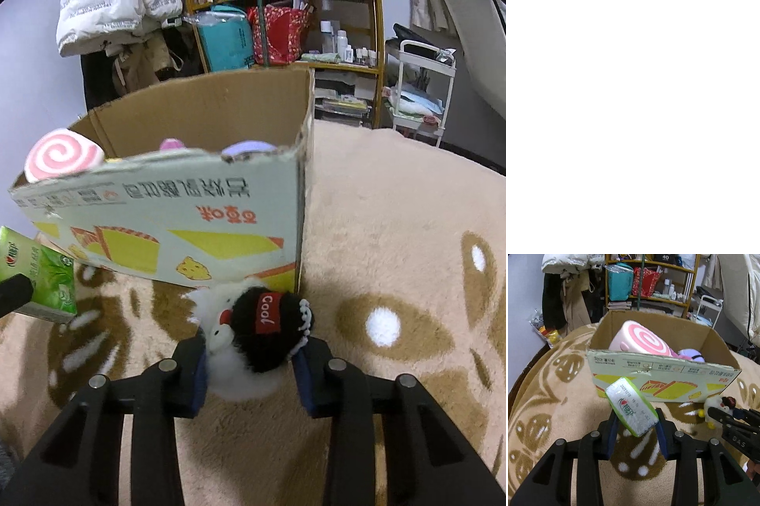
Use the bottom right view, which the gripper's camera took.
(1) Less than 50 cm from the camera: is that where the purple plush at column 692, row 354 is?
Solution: yes
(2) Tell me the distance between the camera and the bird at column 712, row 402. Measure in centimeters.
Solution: 17.4
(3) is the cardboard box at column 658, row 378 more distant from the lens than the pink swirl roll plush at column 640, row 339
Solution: yes
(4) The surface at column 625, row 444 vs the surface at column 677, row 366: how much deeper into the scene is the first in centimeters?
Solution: 3.1
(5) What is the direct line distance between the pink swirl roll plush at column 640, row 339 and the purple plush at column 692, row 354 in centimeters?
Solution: 15.0
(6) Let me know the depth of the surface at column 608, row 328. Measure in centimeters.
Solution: 23.5
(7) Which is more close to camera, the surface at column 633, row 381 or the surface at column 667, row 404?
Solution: surface at column 633, row 381
